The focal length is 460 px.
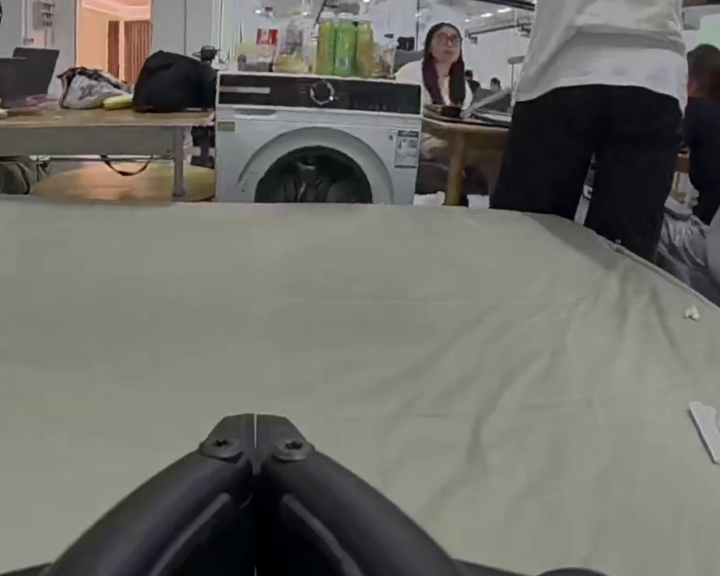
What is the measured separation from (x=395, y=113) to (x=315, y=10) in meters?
7.073

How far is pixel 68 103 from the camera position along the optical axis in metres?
1.096

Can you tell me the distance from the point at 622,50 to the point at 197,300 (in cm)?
99.0

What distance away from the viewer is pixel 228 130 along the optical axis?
3.820ft

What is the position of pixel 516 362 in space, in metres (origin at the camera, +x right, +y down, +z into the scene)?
(0.165, 0.080, 0.473)

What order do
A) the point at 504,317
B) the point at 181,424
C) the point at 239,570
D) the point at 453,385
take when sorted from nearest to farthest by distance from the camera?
the point at 239,570
the point at 181,424
the point at 453,385
the point at 504,317

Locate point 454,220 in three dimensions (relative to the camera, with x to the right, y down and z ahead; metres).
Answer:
(0.198, -0.133, 0.941)

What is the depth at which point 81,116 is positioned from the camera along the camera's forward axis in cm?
97.1

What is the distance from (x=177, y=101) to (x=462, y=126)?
779mm

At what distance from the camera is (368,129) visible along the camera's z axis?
122.4 centimetres

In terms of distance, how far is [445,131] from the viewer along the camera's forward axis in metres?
1.246

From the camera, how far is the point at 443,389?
1.385ft

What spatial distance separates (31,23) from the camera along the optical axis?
4.039 meters

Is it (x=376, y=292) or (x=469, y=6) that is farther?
(x=469, y=6)

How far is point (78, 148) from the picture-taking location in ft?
3.542

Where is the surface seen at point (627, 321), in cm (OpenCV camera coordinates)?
(37.0, 5.6, 58.1)

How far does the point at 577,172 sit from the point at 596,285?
0.493 metres

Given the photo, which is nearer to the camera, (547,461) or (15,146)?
(547,461)

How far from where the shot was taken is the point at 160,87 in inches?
40.51

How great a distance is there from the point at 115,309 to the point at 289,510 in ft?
1.545

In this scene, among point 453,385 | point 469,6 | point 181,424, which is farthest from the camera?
point 469,6

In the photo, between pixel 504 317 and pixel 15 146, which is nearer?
pixel 504 317

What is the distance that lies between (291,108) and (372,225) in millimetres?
513
